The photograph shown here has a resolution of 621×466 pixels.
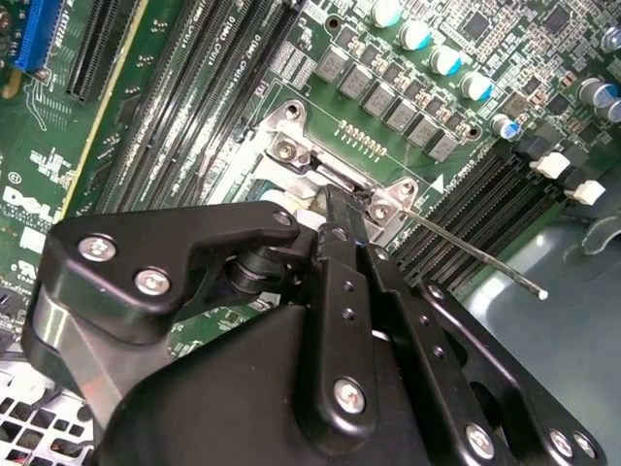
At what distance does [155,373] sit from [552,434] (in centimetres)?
8.2

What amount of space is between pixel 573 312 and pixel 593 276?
16 mm

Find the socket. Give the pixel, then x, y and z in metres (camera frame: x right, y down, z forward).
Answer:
[320,161], at (0.005, -0.027, 0.151)

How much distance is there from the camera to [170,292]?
69mm

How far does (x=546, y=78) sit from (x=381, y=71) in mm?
60

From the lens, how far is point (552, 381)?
0.454 ft

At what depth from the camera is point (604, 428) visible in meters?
0.118

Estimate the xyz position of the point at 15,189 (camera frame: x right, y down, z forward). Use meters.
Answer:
(-0.125, -0.018, 0.162)

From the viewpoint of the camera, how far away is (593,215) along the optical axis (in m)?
0.153

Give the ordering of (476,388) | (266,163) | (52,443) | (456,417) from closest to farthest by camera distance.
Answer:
1. (456,417)
2. (476,388)
3. (266,163)
4. (52,443)

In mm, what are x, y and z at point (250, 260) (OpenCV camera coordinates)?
(-16, 8, 105)

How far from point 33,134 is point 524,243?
0.212 m

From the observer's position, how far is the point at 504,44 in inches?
5.15

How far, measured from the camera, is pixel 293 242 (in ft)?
0.376

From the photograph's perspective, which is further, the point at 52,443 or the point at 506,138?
the point at 52,443

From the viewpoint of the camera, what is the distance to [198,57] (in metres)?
0.133

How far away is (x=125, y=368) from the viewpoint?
0.206 feet

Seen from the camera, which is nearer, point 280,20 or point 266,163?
point 280,20
